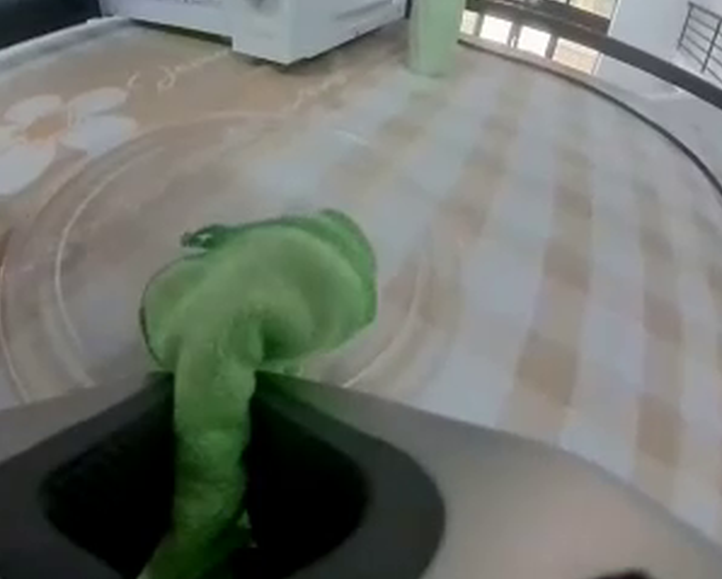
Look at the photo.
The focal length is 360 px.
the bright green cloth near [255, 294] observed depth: 104 millimeters
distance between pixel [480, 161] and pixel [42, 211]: 318 millimeters
